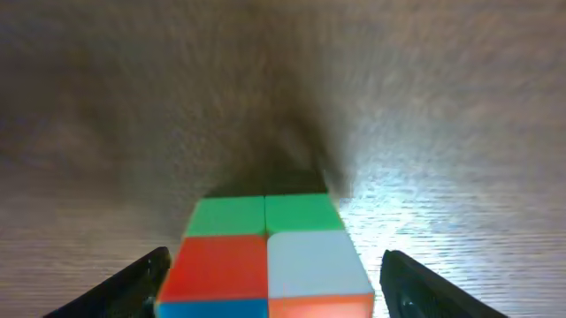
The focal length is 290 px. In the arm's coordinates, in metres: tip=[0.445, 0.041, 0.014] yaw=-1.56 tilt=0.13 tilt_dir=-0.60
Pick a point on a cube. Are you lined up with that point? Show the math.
Cube: at (264, 256)
Spot straight below the gripper: (276, 228)
Error right in the picture ≈ -0.005 m
Error up in the picture ≈ 0.015 m, ignoring height (the point only appears below the landing spot because of the viewpoint)
Picture right, in the arm's axes = (cos(yaw), sin(yaw)) = (cos(-1.56), sin(-1.56)) = (0.011, -1.000)
Picture up, in the arm's axes = (-sin(yaw), cos(yaw)) = (1.000, 0.011)
Move = error right × picture right + error up × picture up = -0.005 × (0.011, -1.000) + 0.015 × (1.000, 0.011) = (0.015, 0.005) m
Target = tip + move = (0.445, 0.041) + (0.015, 0.005) = (0.460, 0.046) m
Length of the move = √(0.015² + 0.005²) = 0.016 m
Lined up (within 0.02 m)? 0.016 < 0.02, so yes
